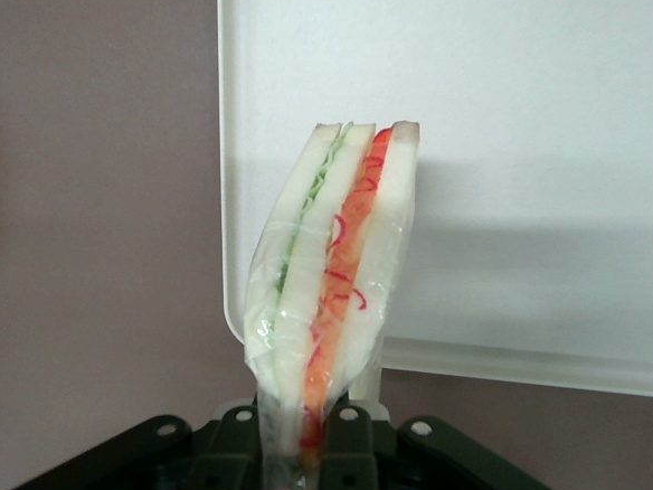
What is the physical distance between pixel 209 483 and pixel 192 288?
0.832 ft

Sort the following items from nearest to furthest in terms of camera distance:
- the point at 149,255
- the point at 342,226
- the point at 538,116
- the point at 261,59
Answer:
the point at 342,226, the point at 538,116, the point at 261,59, the point at 149,255

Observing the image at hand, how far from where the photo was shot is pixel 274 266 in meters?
0.14

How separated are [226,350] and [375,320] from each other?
227mm

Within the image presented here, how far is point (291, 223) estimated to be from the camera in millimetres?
154

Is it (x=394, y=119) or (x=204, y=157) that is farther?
(x=204, y=157)

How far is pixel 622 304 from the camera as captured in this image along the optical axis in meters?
0.27

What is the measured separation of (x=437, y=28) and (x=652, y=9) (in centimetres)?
11.6

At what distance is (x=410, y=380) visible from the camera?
0.31 meters

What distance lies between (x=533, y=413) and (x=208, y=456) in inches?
10.96

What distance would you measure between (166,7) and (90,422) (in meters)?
0.33

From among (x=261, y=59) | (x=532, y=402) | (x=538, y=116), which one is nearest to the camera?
(x=538, y=116)

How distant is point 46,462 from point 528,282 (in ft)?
1.42

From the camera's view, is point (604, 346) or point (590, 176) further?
point (604, 346)

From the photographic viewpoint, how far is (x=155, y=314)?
339 mm

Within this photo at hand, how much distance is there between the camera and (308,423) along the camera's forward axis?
0.399ft

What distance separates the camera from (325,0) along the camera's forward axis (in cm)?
26.2

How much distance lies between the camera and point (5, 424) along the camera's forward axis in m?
0.39

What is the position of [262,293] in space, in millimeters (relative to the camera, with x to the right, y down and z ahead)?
(-21, 16, 140)

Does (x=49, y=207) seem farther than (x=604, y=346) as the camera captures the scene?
Yes

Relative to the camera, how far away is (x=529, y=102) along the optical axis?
254 mm

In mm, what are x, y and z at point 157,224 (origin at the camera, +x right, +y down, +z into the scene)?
(-124, -15, 320)

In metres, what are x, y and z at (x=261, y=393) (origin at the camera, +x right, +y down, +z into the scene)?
(-0.019, 0.044, 0.130)
